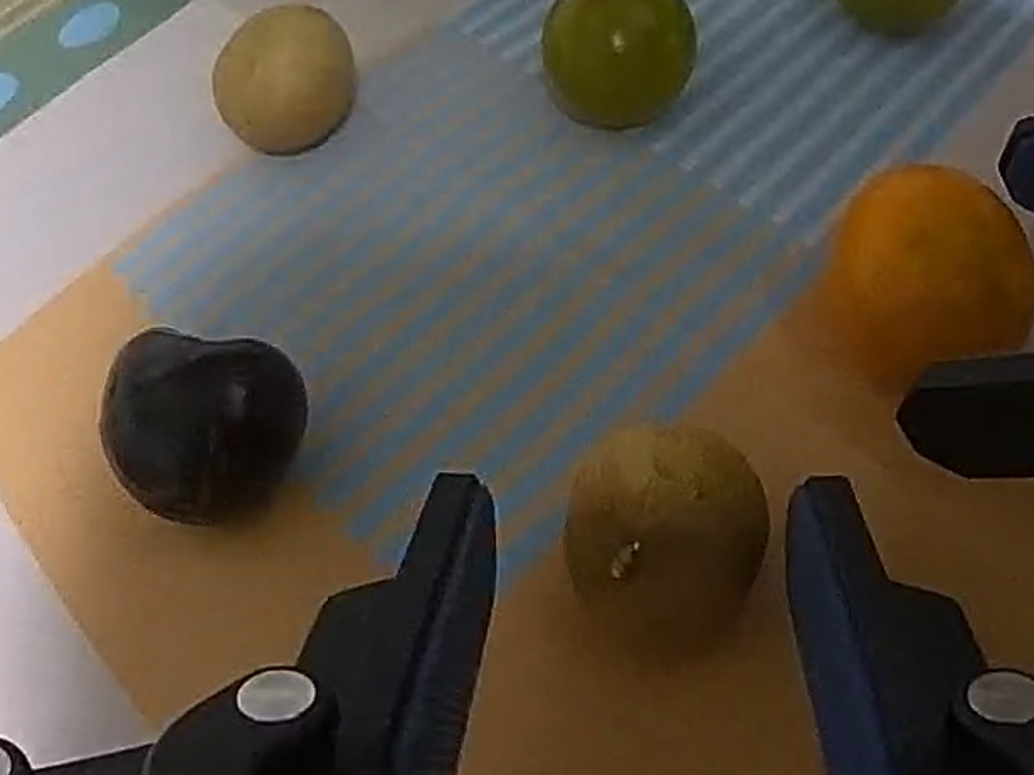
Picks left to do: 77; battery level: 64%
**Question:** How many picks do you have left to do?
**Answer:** I have 77 picks left to do.

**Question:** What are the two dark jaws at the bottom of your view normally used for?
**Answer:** They are gripper fingers, normally used for grasping and holding objects.

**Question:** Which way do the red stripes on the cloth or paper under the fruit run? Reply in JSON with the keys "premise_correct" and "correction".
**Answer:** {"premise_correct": false, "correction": "The stripes are blue, not red, and they run diagonally."}

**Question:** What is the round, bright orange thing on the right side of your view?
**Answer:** It looks like an orange or a similar citrus fruit.

**Question:** Is the width of the brownish fruit at (663,558) above 0.013 m? True or false?
**Answer:** true

